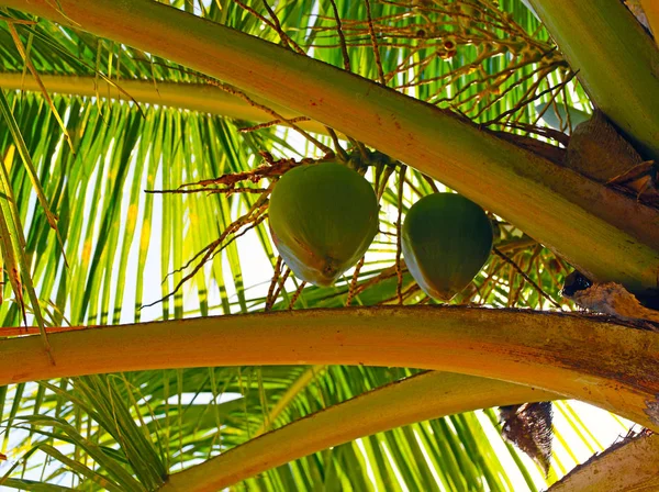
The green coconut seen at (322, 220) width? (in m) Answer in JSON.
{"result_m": 0.20}
